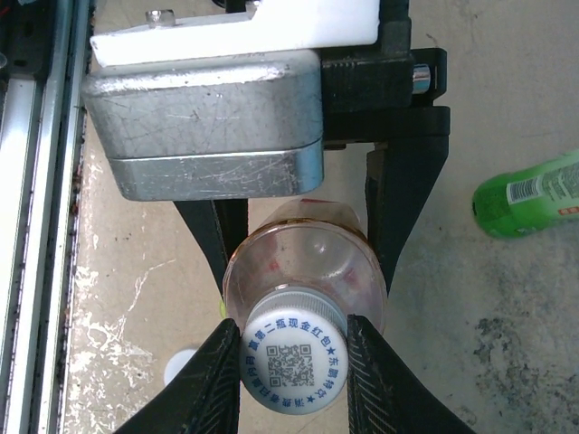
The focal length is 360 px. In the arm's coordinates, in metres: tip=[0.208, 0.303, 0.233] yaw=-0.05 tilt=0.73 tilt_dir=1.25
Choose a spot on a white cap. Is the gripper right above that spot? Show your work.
White cap: pixel (294, 353)
Where the gripper would land: (295, 335)
Gap right in the image ≈ -0.002 m
Gap up in the image ≈ -0.003 m
Image right, in the arm's axes = (cos(yaw), sin(yaw)) = (cos(-0.05), sin(-0.05)) = (0.999, -0.050)
Image up, in the arm's axes = (-sin(yaw), cos(yaw)) = (0.050, 0.999)
Move = gap right × image right + gap up × image up = -0.002 × (0.999, -0.050) + (-0.003) × (0.050, 0.999) = (-0.002, -0.003) m
New position = tip + move = (0.208, 0.303) + (-0.002, -0.003) = (0.206, 0.300) m
Distance to move = √((-0.002)² + (-0.003)²) = 0.004 m
Lined up (within 0.02 m)? 0.004 < 0.02, so yes
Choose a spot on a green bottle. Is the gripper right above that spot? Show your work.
Green bottle: pixel (517, 203)
Where the gripper would land: (295, 335)
Gap right in the image ≈ 0.253 m
Gap up in the image ≈ 0.092 m
Image right, in the arm's axes = (cos(yaw), sin(yaw)) = (cos(-0.05), sin(-0.05)) = (0.999, -0.050)
Image up, in the arm's axes = (-sin(yaw), cos(yaw)) = (0.050, 0.999)
Move = gap right × image right + gap up × image up = 0.253 × (0.999, -0.050) + 0.092 × (0.050, 0.999) = (0.257, 0.079) m
New position = tip + move = (0.208, 0.303) + (0.257, 0.079) = (0.465, 0.382) m
Distance to move = √(0.257² + 0.079²) = 0.269 m
Lined up (within 0.02 m)? 0.269 ≥ 0.02, so no
